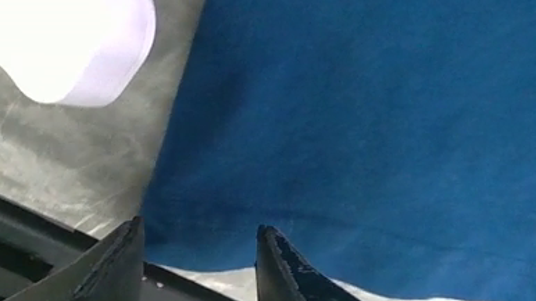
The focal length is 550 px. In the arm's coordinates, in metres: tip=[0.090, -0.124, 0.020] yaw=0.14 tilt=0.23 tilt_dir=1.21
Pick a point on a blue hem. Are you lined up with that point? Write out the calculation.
Blue hem: pixel (431, 70)
Where the gripper would land: (195, 196)
Gap right in the picture ≈ 0.061 m
Gap up in the picture ≈ 0.041 m
Picture right, in the arm's axes = (cos(yaw), sin(yaw)) = (cos(0.14), sin(0.14)) = (0.990, 0.140)
Picture up, in the arm's axes = (-sin(yaw), cos(yaw)) = (-0.140, 0.990)
Move = gap right · picture right + gap up · picture up = 0.061 · (0.990, 0.140) + 0.041 · (-0.140, 0.990) = (0.055, 0.049) m
Goal = tip + move = (0.090, -0.124) + (0.055, 0.049) = (0.145, -0.075) m
Length of the move = √(0.055² + 0.049²) = 0.074 m
Lined up (within 0.02 m)? 0.074 ≥ 0.02, so no
